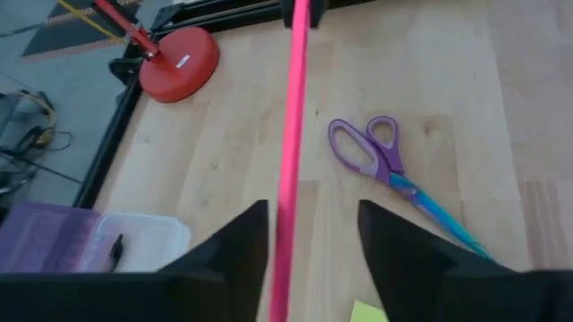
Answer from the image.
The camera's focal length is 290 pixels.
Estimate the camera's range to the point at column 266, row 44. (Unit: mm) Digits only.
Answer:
456
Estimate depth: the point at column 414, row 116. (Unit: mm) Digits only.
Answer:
320
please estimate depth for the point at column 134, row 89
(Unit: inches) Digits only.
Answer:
20.0
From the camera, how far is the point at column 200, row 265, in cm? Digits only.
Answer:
6.1
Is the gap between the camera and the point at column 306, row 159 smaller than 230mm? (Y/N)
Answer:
N
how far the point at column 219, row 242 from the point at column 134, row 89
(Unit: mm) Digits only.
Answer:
526
